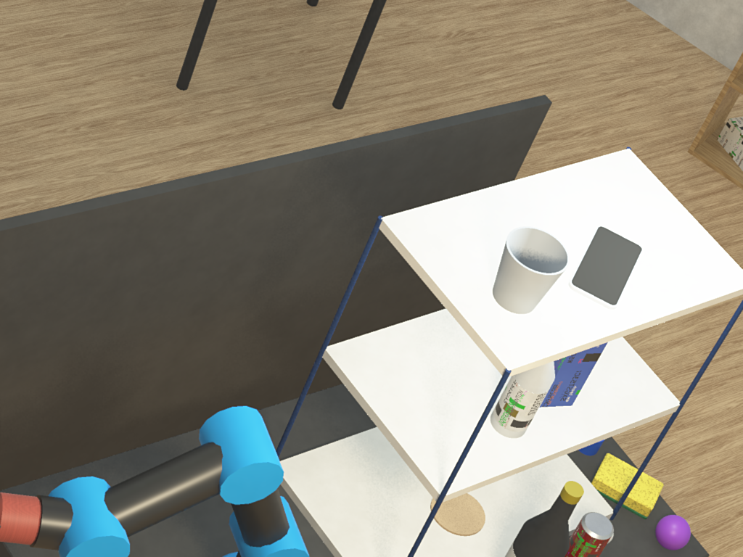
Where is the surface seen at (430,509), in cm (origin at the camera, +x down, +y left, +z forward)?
(36.2, -9.3, 341.8)

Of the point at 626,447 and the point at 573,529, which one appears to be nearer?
the point at 573,529

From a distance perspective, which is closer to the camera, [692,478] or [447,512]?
[447,512]

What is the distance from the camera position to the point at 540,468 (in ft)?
11.674

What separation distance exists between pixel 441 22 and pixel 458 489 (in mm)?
2592

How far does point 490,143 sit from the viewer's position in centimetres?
362.2

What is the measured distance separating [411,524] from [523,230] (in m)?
0.631

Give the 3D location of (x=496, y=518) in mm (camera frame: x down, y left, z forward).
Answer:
(379, -198, 3450)

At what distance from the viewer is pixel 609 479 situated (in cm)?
357.3

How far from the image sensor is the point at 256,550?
120.55 inches

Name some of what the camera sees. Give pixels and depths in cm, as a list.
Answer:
- sponge [618,481]: 357.5 cm
- bottle [522,400]: 314.1 cm

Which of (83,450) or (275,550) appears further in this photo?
(83,450)

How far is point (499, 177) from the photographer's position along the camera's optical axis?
3.722m

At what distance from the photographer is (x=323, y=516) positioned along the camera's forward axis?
3339 mm

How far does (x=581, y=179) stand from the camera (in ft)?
10.605

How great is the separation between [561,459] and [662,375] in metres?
1.279

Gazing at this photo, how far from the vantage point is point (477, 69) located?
5411 mm

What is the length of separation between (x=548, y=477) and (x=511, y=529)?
0.145 metres
